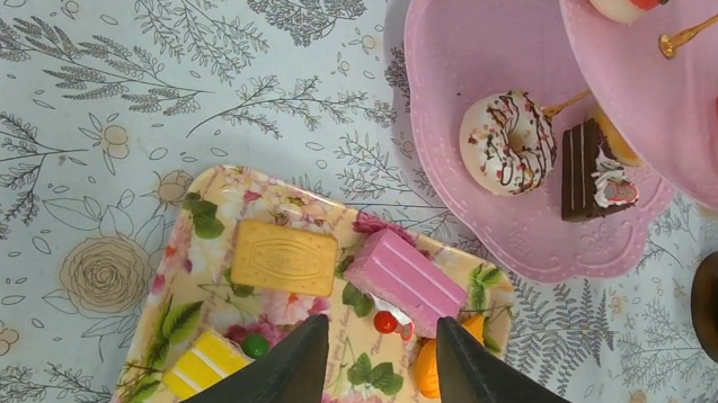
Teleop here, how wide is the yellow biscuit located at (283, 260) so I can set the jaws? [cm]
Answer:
3.4 cm
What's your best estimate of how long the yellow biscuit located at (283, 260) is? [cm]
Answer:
5.4 cm
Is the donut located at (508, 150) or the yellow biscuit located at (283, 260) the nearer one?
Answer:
The yellow biscuit
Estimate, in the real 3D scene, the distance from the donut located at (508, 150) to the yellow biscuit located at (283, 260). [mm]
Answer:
156 mm
